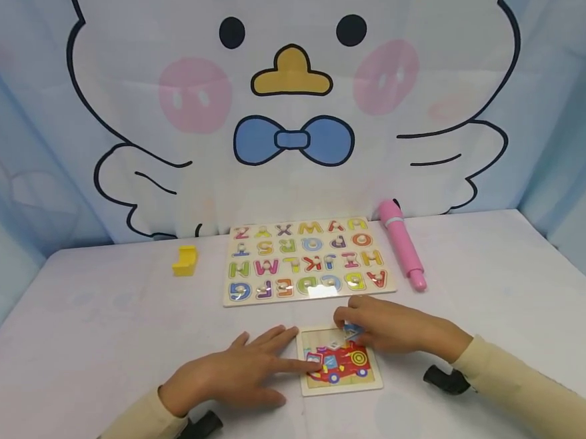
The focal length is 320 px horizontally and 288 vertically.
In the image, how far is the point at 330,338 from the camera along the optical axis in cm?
48.2

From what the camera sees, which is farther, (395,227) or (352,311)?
(395,227)

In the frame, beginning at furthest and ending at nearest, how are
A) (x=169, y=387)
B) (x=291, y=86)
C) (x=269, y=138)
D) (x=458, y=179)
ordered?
(x=458, y=179), (x=269, y=138), (x=291, y=86), (x=169, y=387)

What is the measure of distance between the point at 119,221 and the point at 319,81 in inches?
18.31

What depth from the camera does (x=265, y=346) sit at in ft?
1.419

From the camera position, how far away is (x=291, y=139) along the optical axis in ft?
1.950

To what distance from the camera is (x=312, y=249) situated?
0.632 meters

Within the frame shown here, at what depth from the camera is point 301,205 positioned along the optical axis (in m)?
0.688

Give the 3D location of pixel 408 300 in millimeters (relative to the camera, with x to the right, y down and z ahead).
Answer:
(193, 150, 534)

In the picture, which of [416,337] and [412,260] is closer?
[416,337]

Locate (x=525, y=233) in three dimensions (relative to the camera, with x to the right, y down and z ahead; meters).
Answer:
(0.472, 0.032, 0.650)

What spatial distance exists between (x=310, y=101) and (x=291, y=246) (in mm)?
295

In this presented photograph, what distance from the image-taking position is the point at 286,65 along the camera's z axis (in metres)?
0.511

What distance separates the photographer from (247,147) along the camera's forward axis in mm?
593

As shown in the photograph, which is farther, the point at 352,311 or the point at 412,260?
the point at 412,260

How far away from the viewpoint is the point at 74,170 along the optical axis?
55.0 centimetres

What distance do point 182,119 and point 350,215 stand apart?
397 millimetres

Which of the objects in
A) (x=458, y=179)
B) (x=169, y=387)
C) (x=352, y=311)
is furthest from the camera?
(x=458, y=179)

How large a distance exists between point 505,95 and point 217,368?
62.3 centimetres

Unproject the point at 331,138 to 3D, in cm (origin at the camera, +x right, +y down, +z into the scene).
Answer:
(6.9, -15.7, 57.7)

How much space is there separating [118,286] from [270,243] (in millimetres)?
289

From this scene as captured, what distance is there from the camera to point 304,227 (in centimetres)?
68.8

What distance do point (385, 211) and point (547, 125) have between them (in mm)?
321
